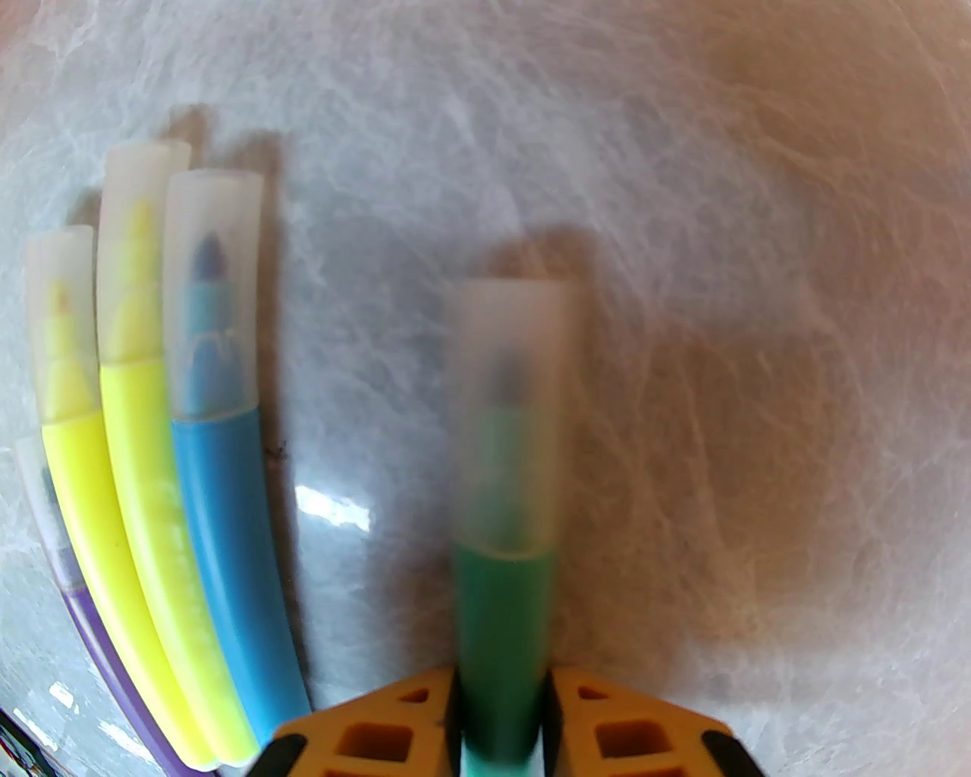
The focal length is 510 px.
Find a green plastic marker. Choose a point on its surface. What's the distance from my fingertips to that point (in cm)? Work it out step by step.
Where the fingertips would meet: pixel (503, 671), depth ~ 9.0 cm
Green plastic marker: pixel (513, 330), depth ~ 7.0 cm
Ahead = object depth - fingertip depth = 7.0 - 9.0 = -2.0 cm
Right of the fingertips ~ 0.1 cm
Down from the fingertips ~ -6.1 cm
Straight-line distance = sqrt(ahead**2 + right**2 + down**2) = sqrt((-2.0)**2 + 0.1**2 + (-6.1)**2) = 6.4 cm
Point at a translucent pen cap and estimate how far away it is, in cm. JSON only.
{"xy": [214, 206], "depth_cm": 6.0}
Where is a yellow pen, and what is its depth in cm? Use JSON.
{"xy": [139, 168], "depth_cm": 5.7}
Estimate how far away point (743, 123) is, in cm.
6.0
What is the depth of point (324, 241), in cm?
6.9
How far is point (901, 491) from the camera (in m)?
0.076
